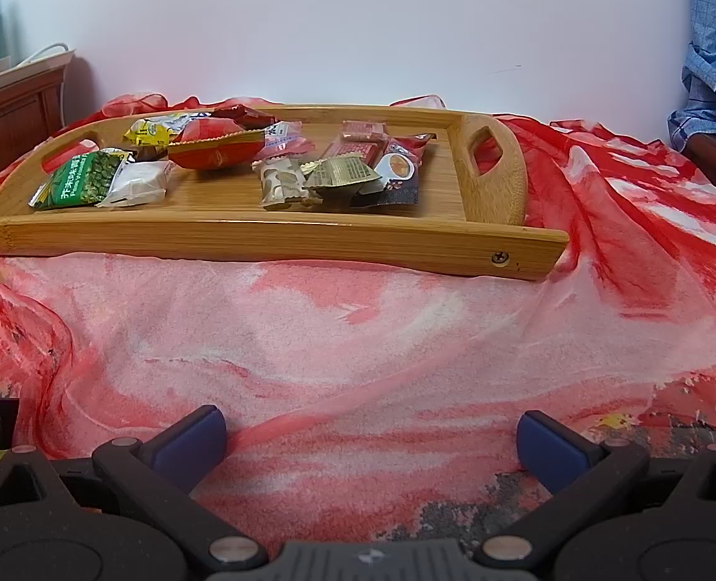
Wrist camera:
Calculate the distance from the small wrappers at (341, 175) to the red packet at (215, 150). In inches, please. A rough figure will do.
4
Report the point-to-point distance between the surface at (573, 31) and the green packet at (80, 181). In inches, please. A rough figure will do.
25
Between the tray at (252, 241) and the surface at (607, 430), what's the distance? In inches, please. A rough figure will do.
7
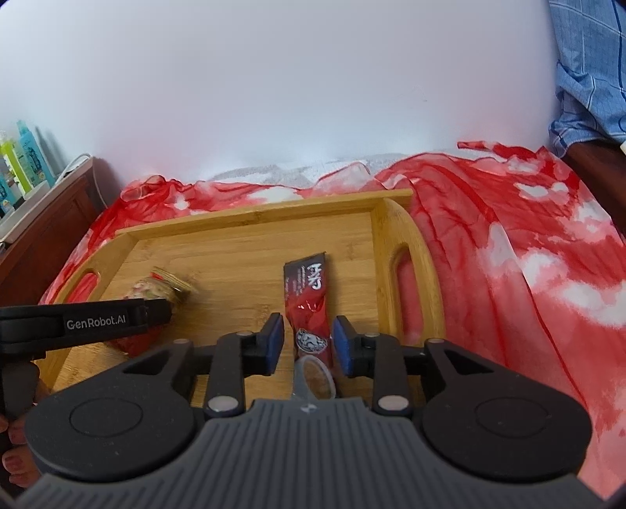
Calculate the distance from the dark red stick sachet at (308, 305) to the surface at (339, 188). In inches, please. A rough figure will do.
7
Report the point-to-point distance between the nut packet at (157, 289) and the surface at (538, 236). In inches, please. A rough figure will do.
14
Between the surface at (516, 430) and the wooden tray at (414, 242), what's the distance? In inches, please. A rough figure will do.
6
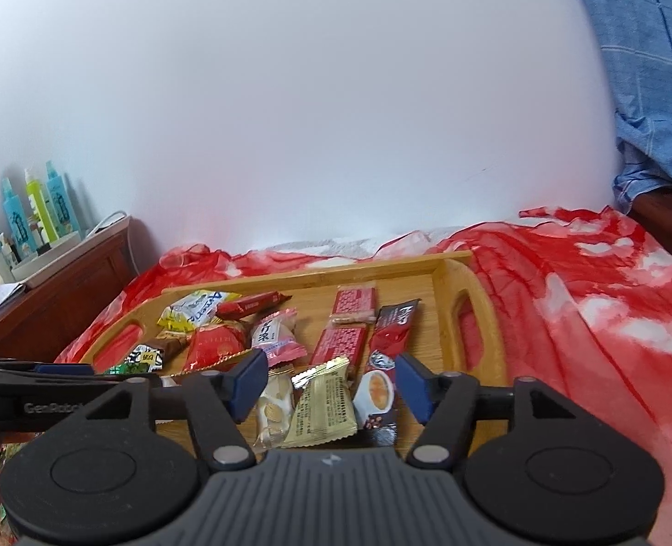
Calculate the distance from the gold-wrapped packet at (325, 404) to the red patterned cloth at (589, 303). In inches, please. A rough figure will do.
9
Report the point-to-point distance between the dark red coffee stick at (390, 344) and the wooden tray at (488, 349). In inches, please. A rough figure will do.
3
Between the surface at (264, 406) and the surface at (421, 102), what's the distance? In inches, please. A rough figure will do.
19
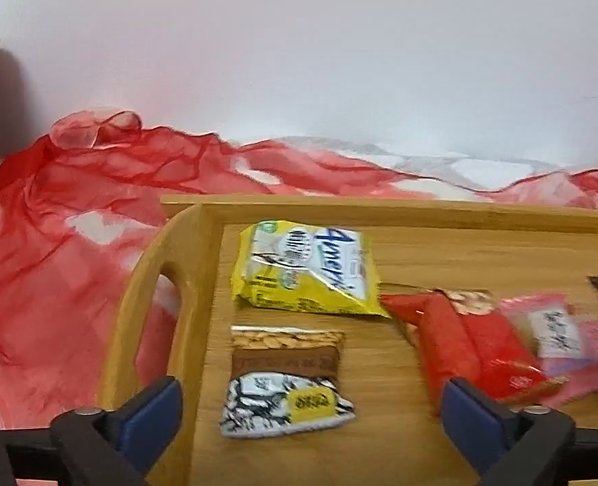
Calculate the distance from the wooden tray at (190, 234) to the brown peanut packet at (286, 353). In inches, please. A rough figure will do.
4
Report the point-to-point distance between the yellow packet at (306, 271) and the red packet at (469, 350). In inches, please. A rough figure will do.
4
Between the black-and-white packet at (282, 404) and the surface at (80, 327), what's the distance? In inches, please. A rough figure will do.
5
